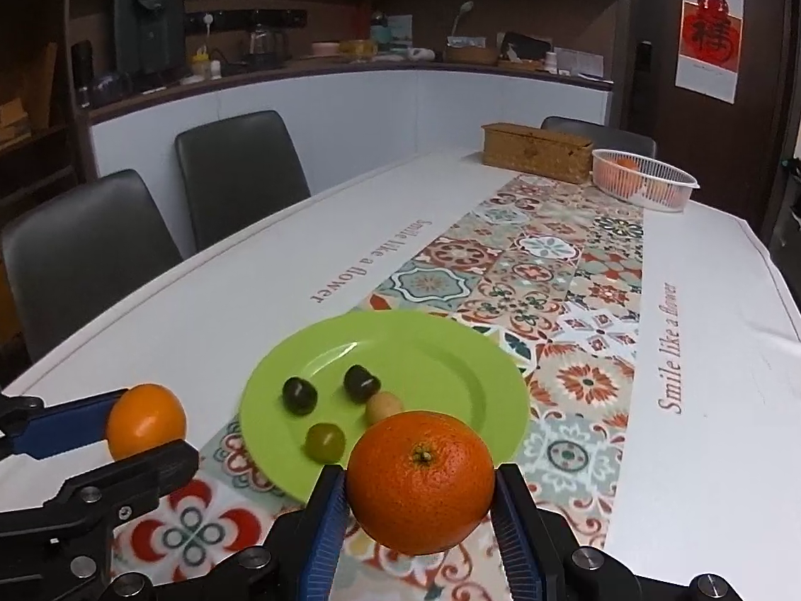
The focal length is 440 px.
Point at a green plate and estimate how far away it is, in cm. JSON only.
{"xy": [442, 366], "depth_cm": 37.3}
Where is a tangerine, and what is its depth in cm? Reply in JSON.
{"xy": [419, 472], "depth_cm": 10.3}
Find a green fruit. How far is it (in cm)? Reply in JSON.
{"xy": [325, 444], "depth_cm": 27.9}
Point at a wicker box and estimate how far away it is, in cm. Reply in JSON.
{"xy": [525, 149], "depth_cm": 91.3}
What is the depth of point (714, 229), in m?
0.76
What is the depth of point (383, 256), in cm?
55.6
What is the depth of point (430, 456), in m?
0.10
